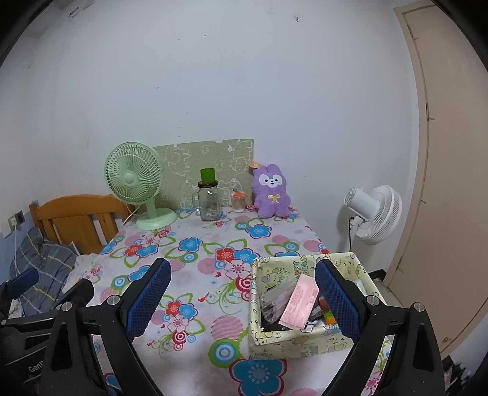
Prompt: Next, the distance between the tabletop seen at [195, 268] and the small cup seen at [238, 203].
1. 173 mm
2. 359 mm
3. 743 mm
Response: 2.

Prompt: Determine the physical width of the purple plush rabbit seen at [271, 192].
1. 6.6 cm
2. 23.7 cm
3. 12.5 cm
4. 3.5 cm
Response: 3.

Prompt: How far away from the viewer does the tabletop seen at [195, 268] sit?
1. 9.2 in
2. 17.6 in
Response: 2.

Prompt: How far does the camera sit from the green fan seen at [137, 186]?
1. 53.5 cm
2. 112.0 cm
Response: 1.

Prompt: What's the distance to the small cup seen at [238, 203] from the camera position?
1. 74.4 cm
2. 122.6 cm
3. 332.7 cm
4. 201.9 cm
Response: 1.

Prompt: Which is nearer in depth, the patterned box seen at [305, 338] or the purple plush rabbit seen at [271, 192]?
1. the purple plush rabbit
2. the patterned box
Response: 2.

